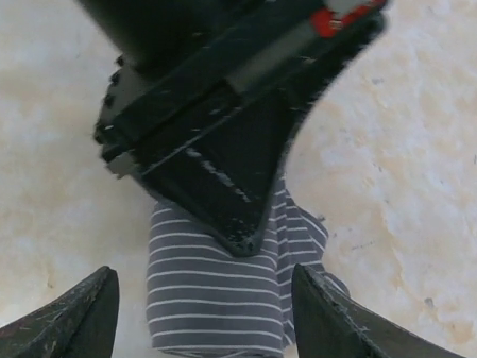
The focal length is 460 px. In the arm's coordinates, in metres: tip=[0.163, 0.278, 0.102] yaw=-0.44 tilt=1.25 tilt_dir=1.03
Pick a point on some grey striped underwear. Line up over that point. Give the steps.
Grey striped underwear: at (219, 305)
Where the gripper would land: (170, 303)
Error right in the image ≈ 0.020 m
Error up in the image ≈ 0.000 m
Image right, in the arm's axes = (cos(yaw), sin(yaw)) = (cos(-0.44), sin(-0.44)) = (0.905, -0.426)
Image up, in the arm's axes = (-sin(yaw), cos(yaw)) = (0.426, 0.905)
Move = error right · image right + error up · image up = 0.020 · (0.905, -0.426) + 0.000 · (0.426, 0.905) = (0.018, -0.009) m
New position = tip + move = (0.163, 0.278) + (0.018, -0.009) = (0.181, 0.269) m
Distance to move = √(0.018² + (-0.009)²) = 0.02012 m
Lined up to begin with (within 0.02 m)? 0.02012 ≥ 0.02, so no
